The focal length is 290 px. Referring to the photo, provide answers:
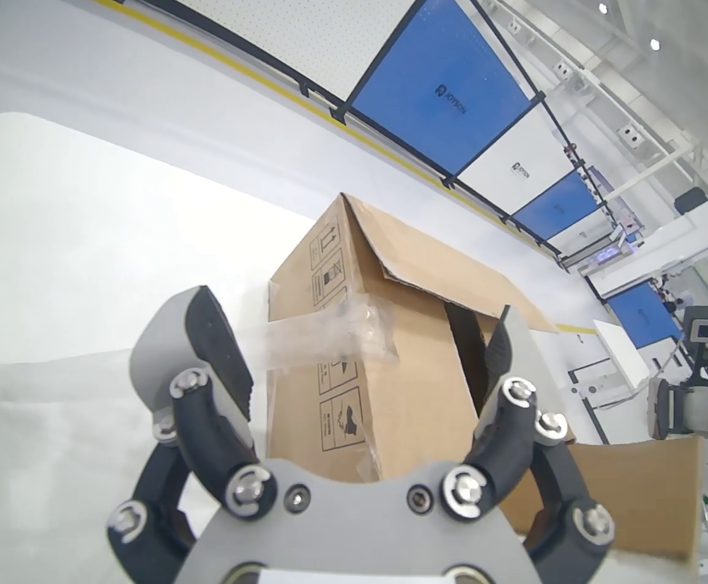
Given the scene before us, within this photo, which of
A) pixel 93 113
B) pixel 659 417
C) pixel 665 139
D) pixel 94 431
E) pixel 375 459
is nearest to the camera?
pixel 375 459

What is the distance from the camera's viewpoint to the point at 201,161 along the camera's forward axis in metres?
1.23

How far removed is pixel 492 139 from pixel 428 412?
315.5 cm

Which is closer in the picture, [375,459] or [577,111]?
[375,459]

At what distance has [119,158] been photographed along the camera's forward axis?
330 millimetres

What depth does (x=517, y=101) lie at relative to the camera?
2.36 metres

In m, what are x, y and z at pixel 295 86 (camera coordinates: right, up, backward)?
(-0.427, 1.505, -2.097)

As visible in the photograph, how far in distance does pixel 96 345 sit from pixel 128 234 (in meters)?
0.12

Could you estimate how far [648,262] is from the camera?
13.412 feet

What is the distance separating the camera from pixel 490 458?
66 mm

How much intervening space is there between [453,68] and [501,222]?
7.017 feet

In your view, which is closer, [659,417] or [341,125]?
[659,417]

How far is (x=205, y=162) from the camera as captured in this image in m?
1.24

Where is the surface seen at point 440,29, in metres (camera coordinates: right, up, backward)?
(0.566, 1.741, -1.846)

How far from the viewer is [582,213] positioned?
3799 millimetres

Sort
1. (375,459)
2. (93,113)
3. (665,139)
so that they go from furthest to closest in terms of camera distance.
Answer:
(665,139)
(93,113)
(375,459)

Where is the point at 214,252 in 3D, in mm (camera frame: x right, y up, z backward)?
(-167, 48, -350)

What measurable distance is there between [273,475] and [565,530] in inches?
2.59

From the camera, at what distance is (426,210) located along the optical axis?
2442 mm

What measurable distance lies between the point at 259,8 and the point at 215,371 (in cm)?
231.2

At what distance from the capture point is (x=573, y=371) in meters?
2.59

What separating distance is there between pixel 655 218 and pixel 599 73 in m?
2.75
